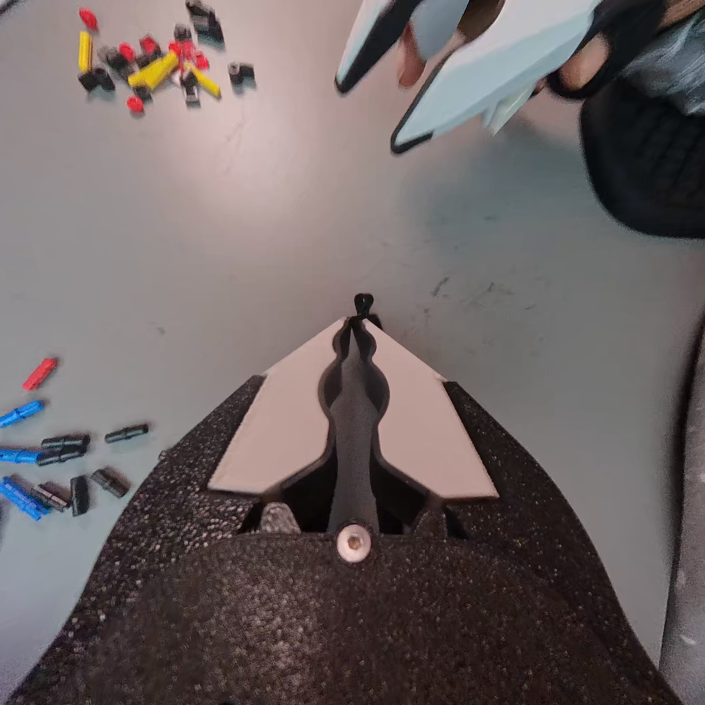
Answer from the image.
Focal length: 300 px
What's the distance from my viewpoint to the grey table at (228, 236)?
around 0.165 m
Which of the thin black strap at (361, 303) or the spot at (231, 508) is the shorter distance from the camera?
the spot at (231, 508)
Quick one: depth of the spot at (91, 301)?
around 0.147 m
